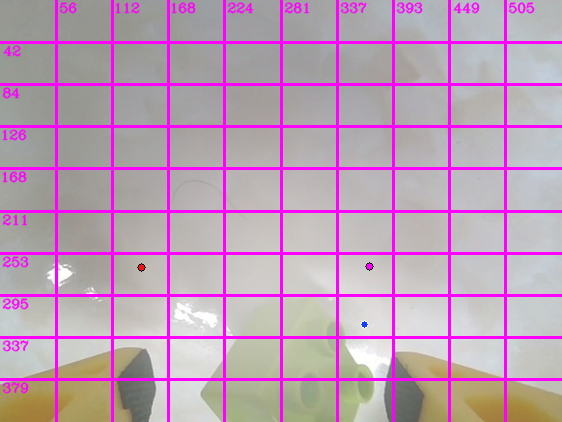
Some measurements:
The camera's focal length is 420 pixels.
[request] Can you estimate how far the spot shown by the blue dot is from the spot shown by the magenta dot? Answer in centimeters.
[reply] 1.8
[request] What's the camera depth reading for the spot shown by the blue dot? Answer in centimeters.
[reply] 12.3
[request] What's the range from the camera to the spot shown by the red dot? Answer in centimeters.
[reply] 11.0
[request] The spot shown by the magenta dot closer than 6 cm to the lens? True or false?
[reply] False.
